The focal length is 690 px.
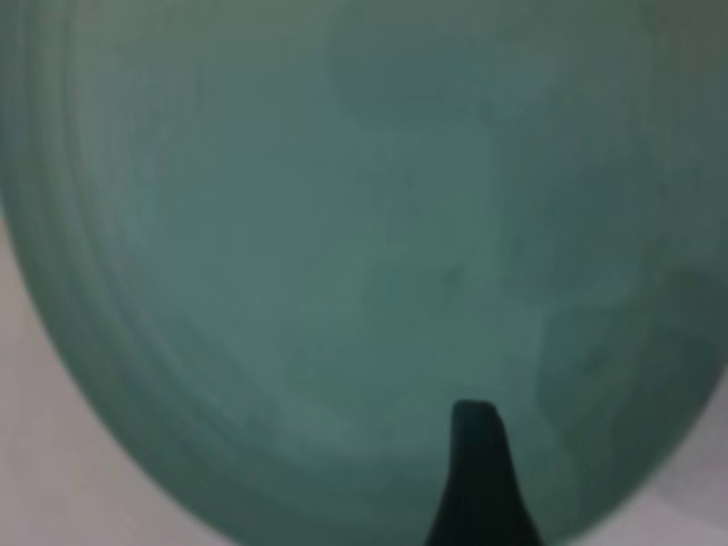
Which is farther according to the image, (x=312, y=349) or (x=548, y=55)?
(x=312, y=349)

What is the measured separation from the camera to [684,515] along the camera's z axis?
0.147 meters

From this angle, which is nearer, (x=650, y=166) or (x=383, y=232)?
(x=650, y=166)

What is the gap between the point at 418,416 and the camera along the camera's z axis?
0.582ft

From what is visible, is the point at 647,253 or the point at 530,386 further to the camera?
the point at 530,386

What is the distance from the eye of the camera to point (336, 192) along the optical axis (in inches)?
6.88

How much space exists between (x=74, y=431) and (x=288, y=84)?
0.565ft

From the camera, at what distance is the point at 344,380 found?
0.188 metres

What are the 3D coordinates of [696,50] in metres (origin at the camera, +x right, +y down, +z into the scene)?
(0.061, -0.041, 0.125)

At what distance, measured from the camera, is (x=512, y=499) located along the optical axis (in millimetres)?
92

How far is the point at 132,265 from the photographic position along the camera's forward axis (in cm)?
22.6

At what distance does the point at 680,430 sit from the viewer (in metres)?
0.144

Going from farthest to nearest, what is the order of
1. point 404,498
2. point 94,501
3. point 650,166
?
point 94,501, point 404,498, point 650,166

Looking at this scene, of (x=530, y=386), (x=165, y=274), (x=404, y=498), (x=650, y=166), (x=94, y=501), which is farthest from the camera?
(x=94, y=501)

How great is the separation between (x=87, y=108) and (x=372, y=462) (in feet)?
0.454

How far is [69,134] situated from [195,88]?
0.192 ft

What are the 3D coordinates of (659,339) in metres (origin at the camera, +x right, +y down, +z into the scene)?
(0.061, 0.012, 0.141)

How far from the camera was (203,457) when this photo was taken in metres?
0.228

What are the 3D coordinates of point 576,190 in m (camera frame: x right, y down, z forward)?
(0.045, -0.018, 0.142)

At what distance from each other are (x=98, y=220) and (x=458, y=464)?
16.8 cm

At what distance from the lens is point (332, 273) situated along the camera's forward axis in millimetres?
182

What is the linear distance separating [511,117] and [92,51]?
133 mm

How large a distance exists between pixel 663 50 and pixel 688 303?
48mm
